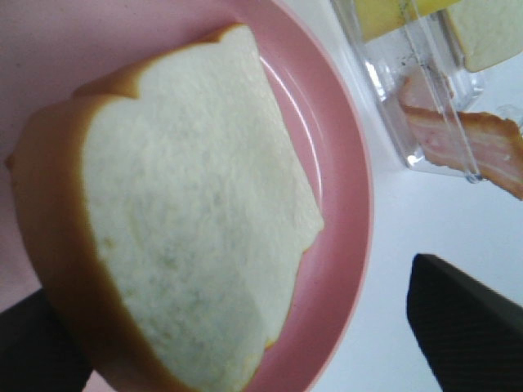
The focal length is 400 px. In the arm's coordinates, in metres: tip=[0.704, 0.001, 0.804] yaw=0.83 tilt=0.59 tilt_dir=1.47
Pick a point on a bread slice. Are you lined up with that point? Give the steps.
Bread slice: pixel (487, 28)
Where the gripper would land: (180, 241)
Offset right in the image ≈ 0.208 m
Offset up in the image ≈ 0.131 m
Image right, in the arm's axes = (cos(yaw), sin(yaw)) = (cos(0.83), sin(0.83)) = (0.675, 0.738)
Image up, in the arm's axes = (-sin(yaw), cos(yaw)) = (-0.738, 0.675)
Move = offset right * image right + offset up * image up = 0.208 * (0.675, 0.738) + 0.131 * (-0.738, 0.675) = (0.044, 0.242) m
New position = tip + move = (0.704, 0.001) + (0.044, 0.242) = (0.748, 0.243) m
Length of the move = sqrt(0.044^2 + 0.242^2) = 0.246 m
Lined up (within 0.02 m)? 0.246 >= 0.02, so no
